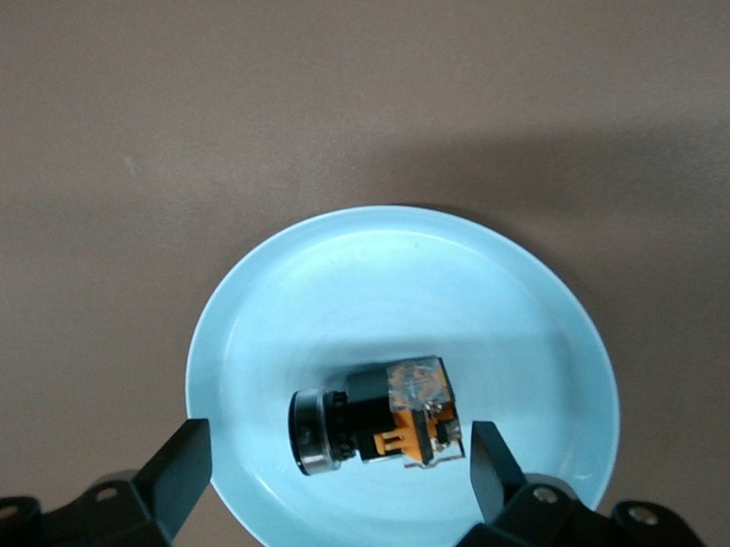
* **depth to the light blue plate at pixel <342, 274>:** 19 cm
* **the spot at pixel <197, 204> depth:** 20 cm
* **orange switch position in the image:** <376, 416>
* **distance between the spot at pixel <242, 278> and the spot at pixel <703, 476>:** 22 cm
